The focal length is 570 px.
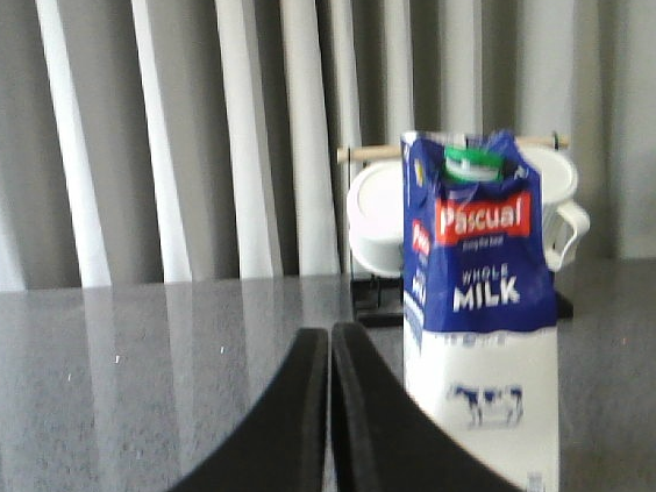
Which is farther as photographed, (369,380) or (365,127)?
(365,127)

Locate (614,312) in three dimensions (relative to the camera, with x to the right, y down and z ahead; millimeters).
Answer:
(300, 69, 598)

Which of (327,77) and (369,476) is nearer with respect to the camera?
(369,476)

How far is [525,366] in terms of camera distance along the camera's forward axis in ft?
0.943

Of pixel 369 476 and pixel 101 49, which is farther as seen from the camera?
pixel 101 49

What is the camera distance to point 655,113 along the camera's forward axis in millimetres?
735

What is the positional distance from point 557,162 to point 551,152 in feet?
0.042

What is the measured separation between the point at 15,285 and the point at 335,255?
445 mm

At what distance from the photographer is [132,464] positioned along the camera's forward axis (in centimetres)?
38.6

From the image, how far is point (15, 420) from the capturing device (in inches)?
17.88

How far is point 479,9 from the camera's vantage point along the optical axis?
697mm

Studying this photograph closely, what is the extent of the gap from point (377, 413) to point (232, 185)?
745mm

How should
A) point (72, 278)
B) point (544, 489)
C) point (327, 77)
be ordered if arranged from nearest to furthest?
point (544, 489)
point (327, 77)
point (72, 278)

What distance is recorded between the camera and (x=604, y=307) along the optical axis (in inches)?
24.09

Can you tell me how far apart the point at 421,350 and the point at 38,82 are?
701 mm

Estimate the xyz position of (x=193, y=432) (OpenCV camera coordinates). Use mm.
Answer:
(-96, 133, 421)

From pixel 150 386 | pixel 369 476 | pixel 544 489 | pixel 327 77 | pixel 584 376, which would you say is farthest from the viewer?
pixel 327 77

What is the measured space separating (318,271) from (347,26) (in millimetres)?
325

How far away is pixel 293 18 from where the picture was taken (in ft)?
2.279

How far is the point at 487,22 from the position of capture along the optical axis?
73.4 centimetres

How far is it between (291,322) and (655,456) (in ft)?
1.180

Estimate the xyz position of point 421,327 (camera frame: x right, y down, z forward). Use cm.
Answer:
(5.1, 4.4, 30.9)

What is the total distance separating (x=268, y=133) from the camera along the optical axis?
761mm
